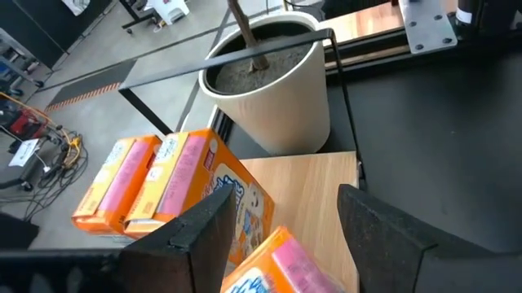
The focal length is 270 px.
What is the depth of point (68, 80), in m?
3.81
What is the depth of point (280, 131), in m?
0.27
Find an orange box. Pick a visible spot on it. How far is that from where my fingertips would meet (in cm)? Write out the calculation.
Where the fingertips would meet: pixel (287, 195), depth ≈ 11.0 cm
Orange box: pixel (106, 203), depth ≈ 17.1 cm
Forward = object depth - fingertip depth = 17.1 - 11.0 = 6.1 cm
Right of the fingertips ≈ -11.2 cm
Down from the fingertips ≈ 1.7 cm
Straight-line distance = √(forward² + right² + down²) = √(6.1² + (-11.2)² + 1.7²) = 12.9 cm
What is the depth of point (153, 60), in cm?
296.7
